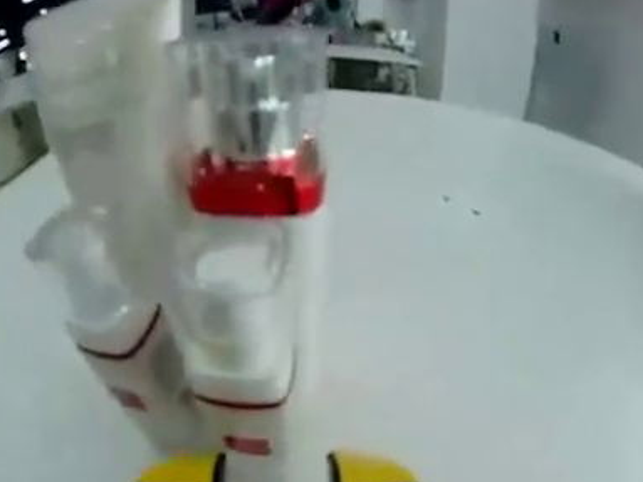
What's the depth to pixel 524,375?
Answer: 183 mm
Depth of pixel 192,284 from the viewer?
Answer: 73 mm
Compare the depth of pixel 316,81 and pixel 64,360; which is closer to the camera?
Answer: Pixel 316,81
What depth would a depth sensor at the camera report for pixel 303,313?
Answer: 113 mm
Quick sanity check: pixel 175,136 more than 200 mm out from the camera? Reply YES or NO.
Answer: NO
